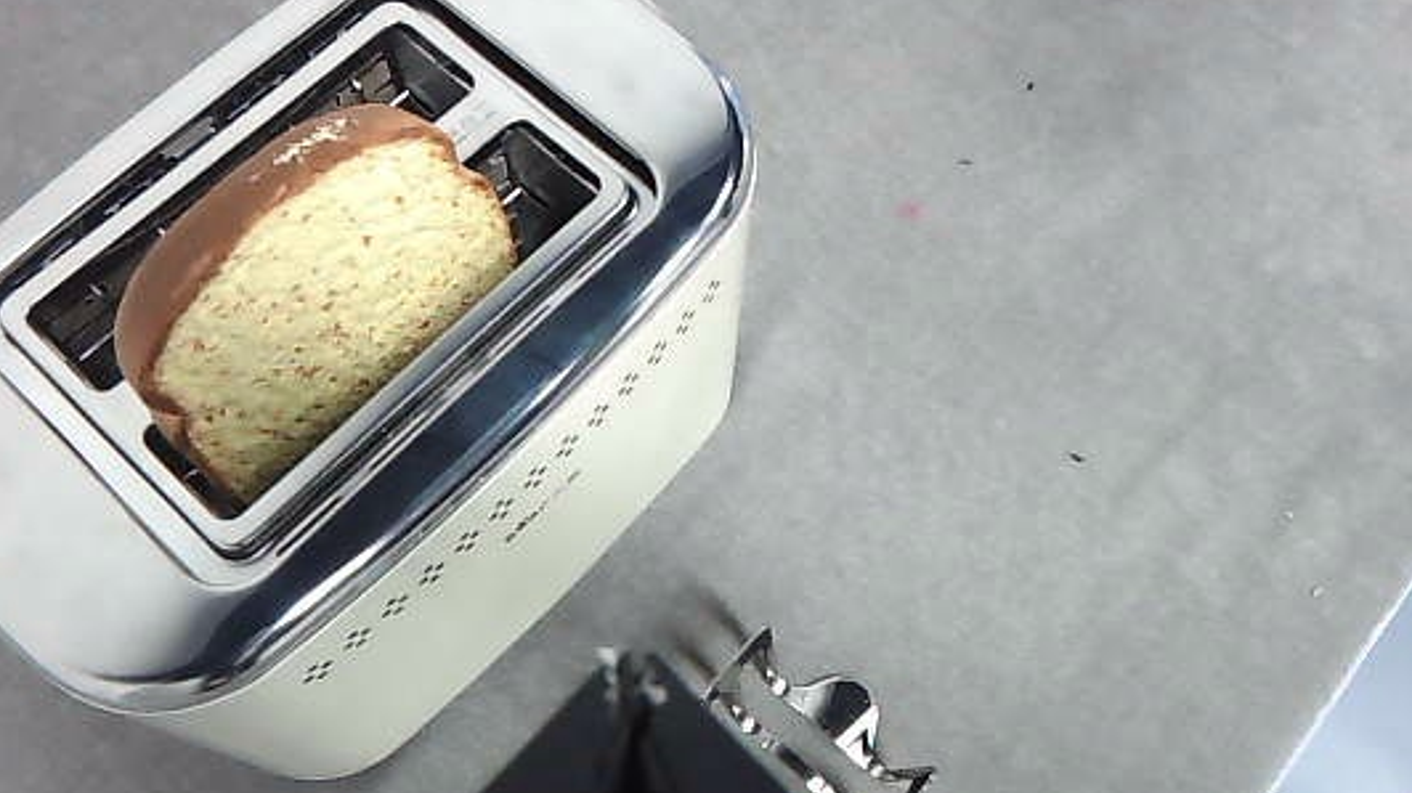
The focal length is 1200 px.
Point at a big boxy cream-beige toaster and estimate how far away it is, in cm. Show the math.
Pixel: (534, 478)
Endpoints: (20, 651), (683, 39)
Size in pixels = √((683 − 20)² + (651 − 39)²) = 902 px
True size ≈ 25.1 cm
Distance = focal length × true size / size in pixels = 1200 × 25.1 / 902 = 33.4 cm
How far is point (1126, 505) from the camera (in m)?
0.490
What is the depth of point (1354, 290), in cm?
52.1
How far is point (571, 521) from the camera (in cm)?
41.0
